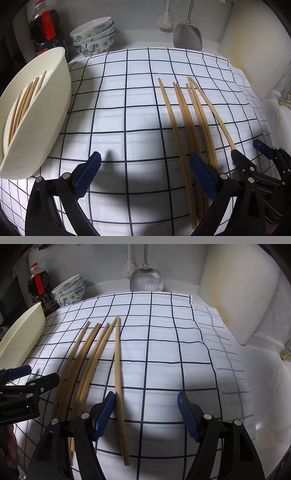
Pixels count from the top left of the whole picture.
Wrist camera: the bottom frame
**What's the camera depth reading for the point at (165, 346)? [millimeters] Leave out the unit.**
165

**I need to know if the cloth located at (164, 356) is closer than 60mm to the camera.**
No.

**I'd like to know the distance between the point at (136, 424) and the cloth located at (164, 356). [millimeters] Leave out the unit.**
95

**From the camera, how far is the point at (190, 432)? [millimeters] Leave out the unit.**
73

